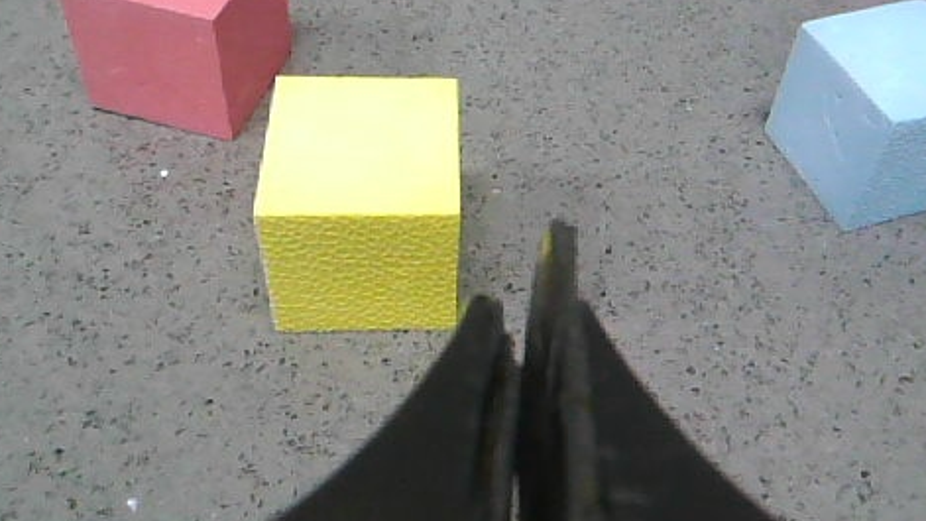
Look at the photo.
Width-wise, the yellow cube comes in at 5.9 centimeters.
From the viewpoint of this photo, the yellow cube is 28.2 centimeters away.
